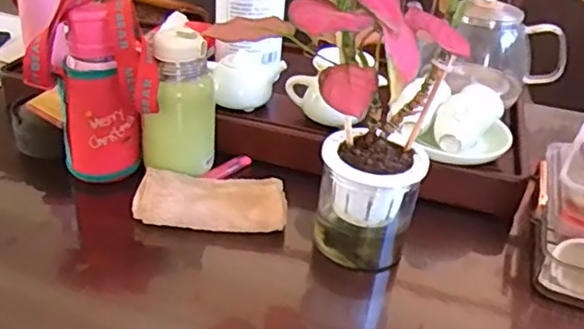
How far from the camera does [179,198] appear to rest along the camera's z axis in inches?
26.16

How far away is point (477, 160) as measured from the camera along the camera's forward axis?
2.380ft

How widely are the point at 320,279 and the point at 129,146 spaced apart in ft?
0.94

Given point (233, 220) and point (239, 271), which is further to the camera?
point (239, 271)

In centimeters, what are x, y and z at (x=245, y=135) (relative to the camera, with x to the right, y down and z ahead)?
(-6.4, -4.0, 79.7)

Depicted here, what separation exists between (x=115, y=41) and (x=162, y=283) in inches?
15.07

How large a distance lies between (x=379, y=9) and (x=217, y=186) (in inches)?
12.44

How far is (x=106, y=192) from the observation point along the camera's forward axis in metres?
0.74

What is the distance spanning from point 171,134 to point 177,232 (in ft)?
0.39

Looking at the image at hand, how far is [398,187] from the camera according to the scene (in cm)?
60.7

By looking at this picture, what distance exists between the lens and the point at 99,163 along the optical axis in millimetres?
715

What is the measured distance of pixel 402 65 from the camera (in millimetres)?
482

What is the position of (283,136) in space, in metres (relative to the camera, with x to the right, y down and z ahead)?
(-0.013, -0.038, 0.823)

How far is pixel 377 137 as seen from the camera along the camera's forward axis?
0.64 m

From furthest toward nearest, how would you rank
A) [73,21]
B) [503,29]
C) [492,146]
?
[503,29] → [492,146] → [73,21]

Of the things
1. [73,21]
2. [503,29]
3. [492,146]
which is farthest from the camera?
[503,29]

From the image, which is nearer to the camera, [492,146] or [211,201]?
[211,201]

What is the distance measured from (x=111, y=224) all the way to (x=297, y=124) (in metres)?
0.28

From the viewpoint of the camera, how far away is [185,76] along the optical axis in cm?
68.9

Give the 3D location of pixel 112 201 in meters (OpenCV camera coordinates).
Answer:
(-0.234, 0.048, 0.752)

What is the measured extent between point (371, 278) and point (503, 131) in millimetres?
254

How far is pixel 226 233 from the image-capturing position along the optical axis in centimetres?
66.7

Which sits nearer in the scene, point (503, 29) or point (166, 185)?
point (166, 185)
